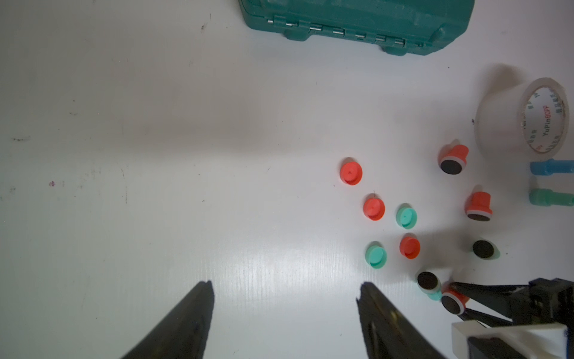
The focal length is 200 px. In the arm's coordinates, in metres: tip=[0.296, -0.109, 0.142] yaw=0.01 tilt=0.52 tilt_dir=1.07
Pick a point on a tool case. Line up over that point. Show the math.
Tool case: pixel (415, 26)
Going straight down, the gripper lands at: (254, 225)
Error right in the image ~ 0.158 m
Error up in the image ~ 0.192 m
Image right, in the arm's axes = (cos(yaw), sin(yaw)) = (cos(0.01), sin(0.01)) = (1.000, 0.010)
Image up, in the arm's axes = (-sin(yaw), cos(yaw)) = (-0.010, 1.000)
Move = error right * image right + error up * image up = 0.158 * (1.000, 0.010) + 0.192 * (-0.010, 1.000) = (0.156, 0.194) m
Target = tip + move = (0.296, -0.109) + (0.156, 0.194) = (0.452, 0.085) m
Distance to move = sqrt(0.156**2 + 0.194**2) = 0.249 m
Lined up before the move (within 0.02 m)? 0.249 >= 0.02, so no
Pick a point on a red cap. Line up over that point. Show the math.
Red cap: pixel (351, 171)
Going straight down, the gripper lands at: (254, 225)
Error right in the image ~ 0.117 m
Error up in the image ~ 0.056 m
Image right, in the arm's axes = (cos(yaw), sin(yaw)) = (cos(0.01), sin(0.01)) = (1.000, 0.010)
Image up, in the arm's axes = (-sin(yaw), cos(yaw)) = (-0.010, 1.000)
Move = error right * image right + error up * image up = 0.117 * (1.000, 0.010) + 0.056 * (-0.010, 1.000) = (0.116, 0.057) m
Target = tip + move = (0.296, -0.109) + (0.116, 0.057) = (0.412, -0.052) m
Distance to move = sqrt(0.116**2 + 0.057**2) = 0.129 m
Lined up before the move (within 0.02 m)? 0.129 >= 0.02, so no
